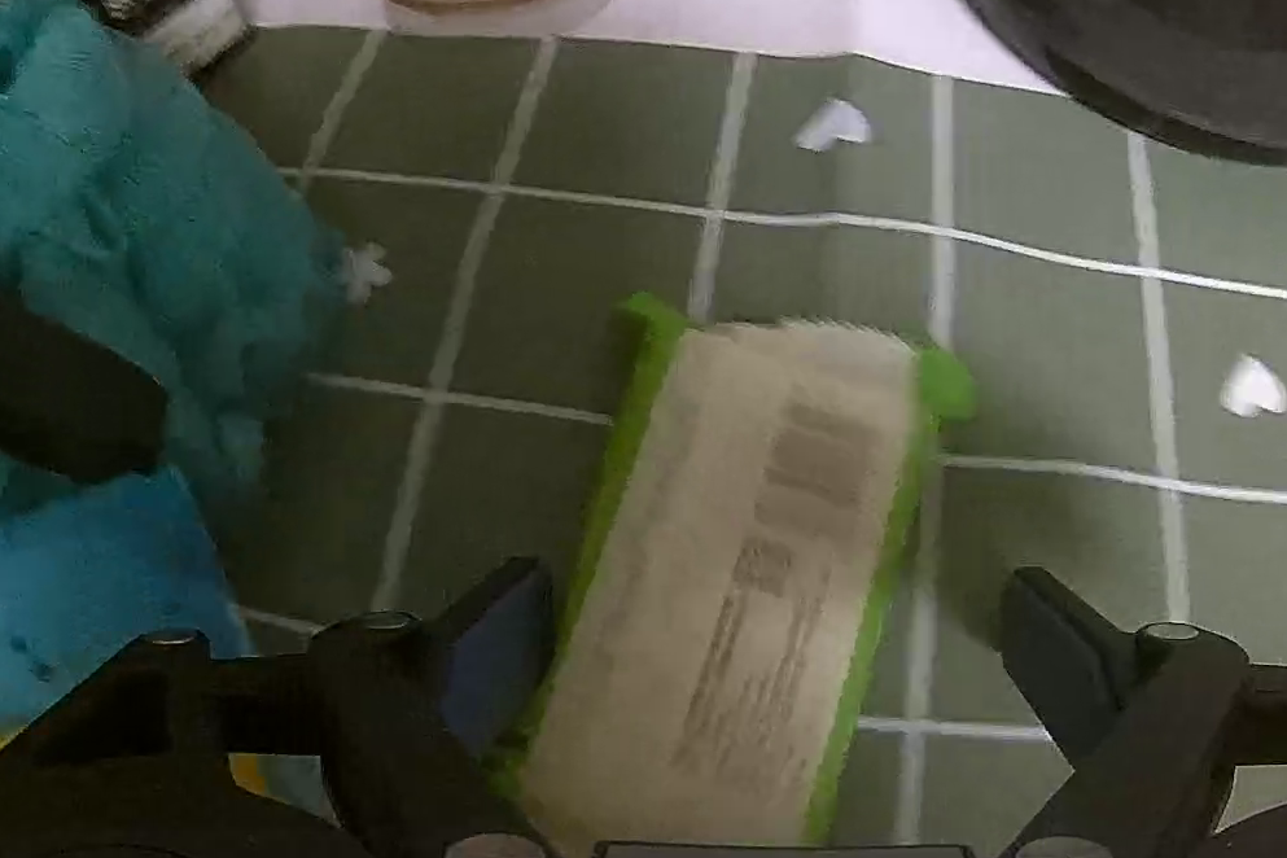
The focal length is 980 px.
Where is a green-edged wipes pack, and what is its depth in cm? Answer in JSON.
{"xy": [764, 464], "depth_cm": 14.7}
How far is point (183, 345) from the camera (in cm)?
12.5
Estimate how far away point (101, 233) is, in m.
0.11
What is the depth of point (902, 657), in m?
0.15
